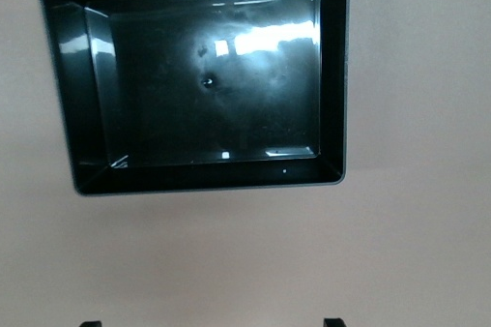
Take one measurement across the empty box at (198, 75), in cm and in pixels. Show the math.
Physical size ≈ 32.9 cm
Endpoints: (57, 83), (346, 68)
Size in the image = √((346 - 57)² + (83 - 68)²) = 289 px
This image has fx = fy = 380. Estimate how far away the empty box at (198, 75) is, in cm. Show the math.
Distance from the camera = focal length · physical size / size in the image = 380 · 32.9 / 289 = 43.3 cm
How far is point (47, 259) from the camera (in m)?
0.59
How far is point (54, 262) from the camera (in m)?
0.59
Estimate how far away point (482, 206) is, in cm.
54.2
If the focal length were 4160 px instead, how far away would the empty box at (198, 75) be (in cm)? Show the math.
Distance from the camera = focal length · physical size / size in the image = 4160 · 32.9 / 289 = 473.6 cm
